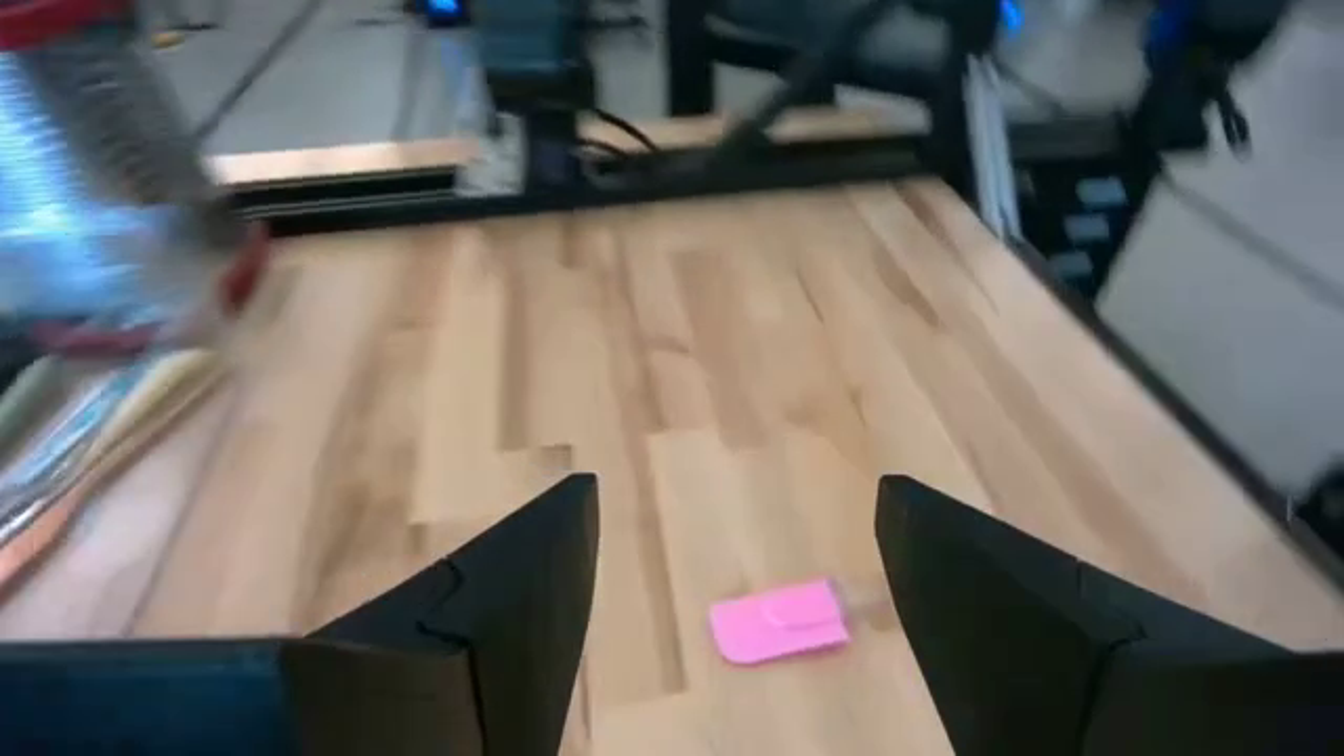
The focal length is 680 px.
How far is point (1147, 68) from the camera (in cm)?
65.4
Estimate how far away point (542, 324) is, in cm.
48.3
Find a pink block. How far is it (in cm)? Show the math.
Position in the image: (778, 622)
Edge pixels: (715, 636), (840, 610)
Apparent size = √((840 - 715)² + (636 - 610)²) = 128 px
Physical size ≈ 5.9 cm
Distance = focal length · physical size / apparent size = 680 · 5.9 / 128 = 31.3 cm
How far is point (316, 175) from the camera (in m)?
0.632
